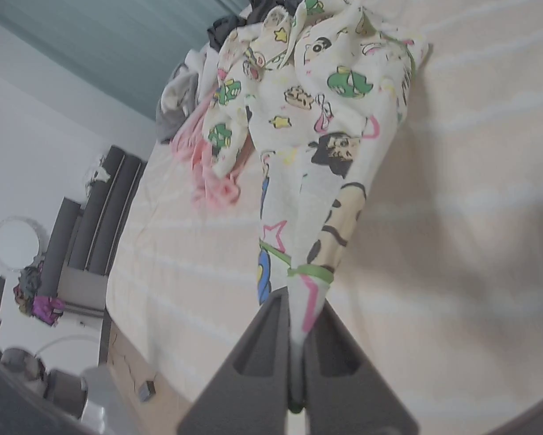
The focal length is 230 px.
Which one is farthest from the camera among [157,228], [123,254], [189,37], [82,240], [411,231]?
[82,240]

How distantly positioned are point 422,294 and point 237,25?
1.745 ft

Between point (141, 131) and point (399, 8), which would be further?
point (141, 131)

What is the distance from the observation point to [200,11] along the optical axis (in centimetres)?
106.0

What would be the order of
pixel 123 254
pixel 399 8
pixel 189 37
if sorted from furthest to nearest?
pixel 189 37 → pixel 123 254 → pixel 399 8

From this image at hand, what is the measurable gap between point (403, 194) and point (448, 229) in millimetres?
48

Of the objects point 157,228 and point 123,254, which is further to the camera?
point 123,254

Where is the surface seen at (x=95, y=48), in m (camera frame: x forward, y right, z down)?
(1.304, -1.541, -1.312)

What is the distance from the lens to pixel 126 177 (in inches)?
79.27

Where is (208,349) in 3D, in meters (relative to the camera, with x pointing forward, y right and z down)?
(0.292, -0.084, 0.180)

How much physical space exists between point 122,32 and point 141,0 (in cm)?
35.4

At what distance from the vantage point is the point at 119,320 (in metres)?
0.579

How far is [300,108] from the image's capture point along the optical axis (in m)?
0.228

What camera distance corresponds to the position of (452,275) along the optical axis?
5.37 inches

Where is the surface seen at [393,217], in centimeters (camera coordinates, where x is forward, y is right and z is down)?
(17.9, 10.3, 0.3)

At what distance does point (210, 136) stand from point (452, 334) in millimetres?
400

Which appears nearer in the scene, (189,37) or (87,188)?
(189,37)

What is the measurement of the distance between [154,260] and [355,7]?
589 mm

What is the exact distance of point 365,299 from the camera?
17.8 centimetres

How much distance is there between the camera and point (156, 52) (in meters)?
1.386

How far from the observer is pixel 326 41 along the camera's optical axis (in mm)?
196

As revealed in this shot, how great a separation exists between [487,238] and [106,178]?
2.458 meters

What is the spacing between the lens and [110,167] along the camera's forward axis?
1910 millimetres
